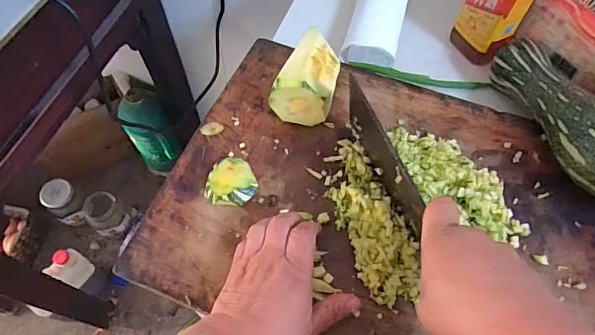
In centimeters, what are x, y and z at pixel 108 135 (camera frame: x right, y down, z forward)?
(-57.2, -9.7, 129.1)

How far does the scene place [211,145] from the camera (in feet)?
1.448

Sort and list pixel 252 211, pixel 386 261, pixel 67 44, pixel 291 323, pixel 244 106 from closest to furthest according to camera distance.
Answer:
pixel 291 323 → pixel 386 261 → pixel 252 211 → pixel 244 106 → pixel 67 44

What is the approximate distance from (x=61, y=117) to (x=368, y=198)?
57.2 cm

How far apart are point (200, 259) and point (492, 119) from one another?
0.341 metres

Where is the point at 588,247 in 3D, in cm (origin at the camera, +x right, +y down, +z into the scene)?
(27.0, 7.4, 39.8)

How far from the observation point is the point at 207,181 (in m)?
0.418

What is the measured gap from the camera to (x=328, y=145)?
0.446 metres

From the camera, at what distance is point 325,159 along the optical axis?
44.0cm

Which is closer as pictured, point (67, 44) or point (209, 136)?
point (209, 136)

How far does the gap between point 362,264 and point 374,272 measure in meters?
0.014

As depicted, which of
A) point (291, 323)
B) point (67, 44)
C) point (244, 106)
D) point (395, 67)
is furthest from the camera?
point (67, 44)

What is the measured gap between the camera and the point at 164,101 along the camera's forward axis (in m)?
1.061

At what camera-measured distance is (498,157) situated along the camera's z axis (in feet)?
1.470

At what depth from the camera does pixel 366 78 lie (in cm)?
49.3

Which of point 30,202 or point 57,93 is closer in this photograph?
point 57,93

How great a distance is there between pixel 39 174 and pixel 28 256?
0.245 metres

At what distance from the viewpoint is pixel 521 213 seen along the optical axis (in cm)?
42.0

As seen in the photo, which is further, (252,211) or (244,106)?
(244,106)

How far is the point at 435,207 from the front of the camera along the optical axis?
31.0cm

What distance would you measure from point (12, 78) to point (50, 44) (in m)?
0.077

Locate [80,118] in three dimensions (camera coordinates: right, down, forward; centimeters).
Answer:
(-62.1, -14.0, 122.0)

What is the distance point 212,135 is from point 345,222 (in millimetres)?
164
